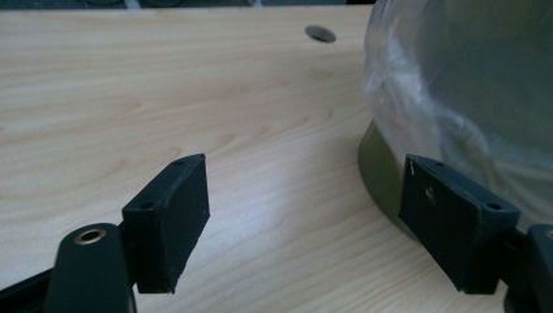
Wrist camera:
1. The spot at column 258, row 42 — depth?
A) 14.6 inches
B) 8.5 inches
A
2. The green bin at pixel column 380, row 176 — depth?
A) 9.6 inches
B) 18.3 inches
A
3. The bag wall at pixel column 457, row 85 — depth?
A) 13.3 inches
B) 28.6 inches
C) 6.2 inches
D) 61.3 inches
C
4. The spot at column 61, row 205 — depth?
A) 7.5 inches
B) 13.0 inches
A
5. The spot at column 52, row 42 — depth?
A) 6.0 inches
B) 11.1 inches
B
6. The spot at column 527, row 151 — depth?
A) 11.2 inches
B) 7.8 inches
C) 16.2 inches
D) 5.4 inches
D
